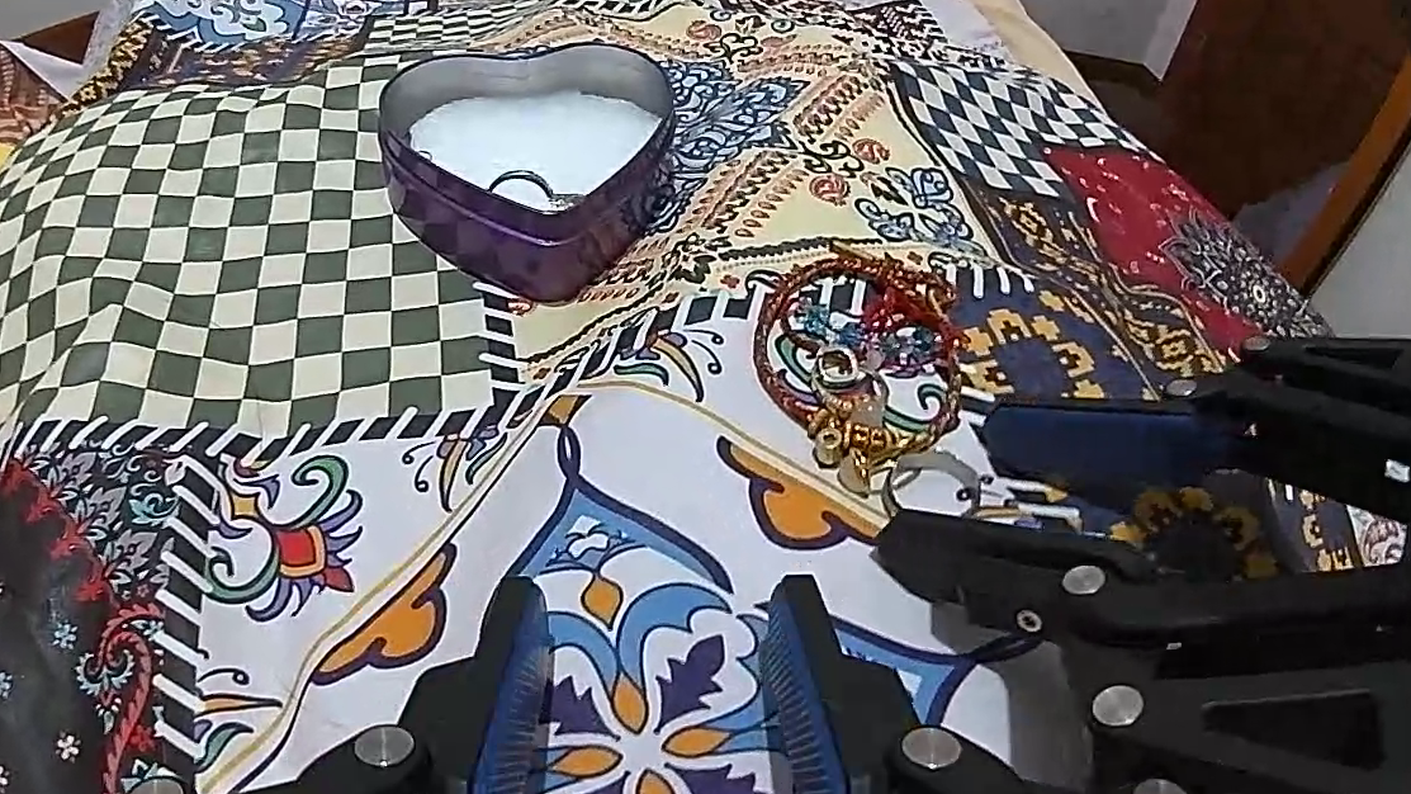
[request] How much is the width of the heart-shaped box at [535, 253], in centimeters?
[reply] 9.2 cm
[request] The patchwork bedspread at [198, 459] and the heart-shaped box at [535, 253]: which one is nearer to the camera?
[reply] the patchwork bedspread
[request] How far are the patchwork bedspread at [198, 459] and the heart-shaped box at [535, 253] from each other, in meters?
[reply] 0.112 m
